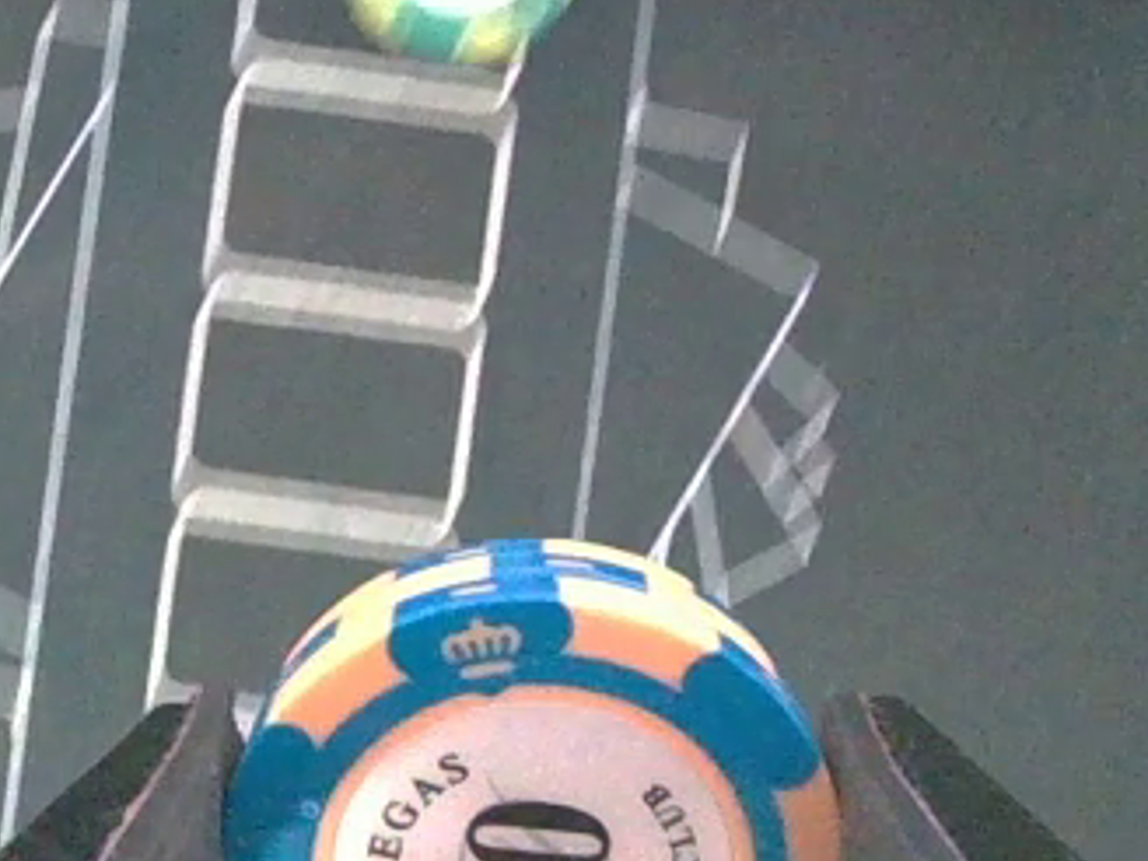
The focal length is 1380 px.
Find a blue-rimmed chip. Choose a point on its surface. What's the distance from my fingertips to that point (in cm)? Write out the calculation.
Where the fingertips would meet: pixel (529, 768), depth ~ 9.6 cm
Blue-rimmed chip: pixel (530, 820), depth ~ 8.5 cm
Ahead = object depth - fingertip depth = 8.5 - 9.6 = -1.1 cm
Right of the fingertips ~ 0.0 cm
Down from the fingertips ~ 0.0 cm
Straight-line distance = sqrt(ahead**2 + right**2 + down**2) = sqrt((-1.1)**2 + 0.0**2 + 0.0**2) = 1.1 cm
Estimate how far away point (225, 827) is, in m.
0.089
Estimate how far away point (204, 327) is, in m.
0.224
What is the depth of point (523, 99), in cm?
22.5
